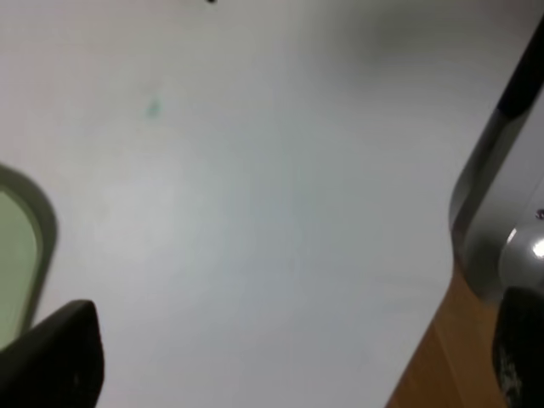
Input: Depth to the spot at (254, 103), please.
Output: 0.267m
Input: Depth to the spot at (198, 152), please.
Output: 0.277m
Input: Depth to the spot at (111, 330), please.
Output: 0.315m
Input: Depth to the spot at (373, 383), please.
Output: 0.312m
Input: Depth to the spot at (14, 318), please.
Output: 0.315m
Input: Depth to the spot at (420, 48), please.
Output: 0.253m
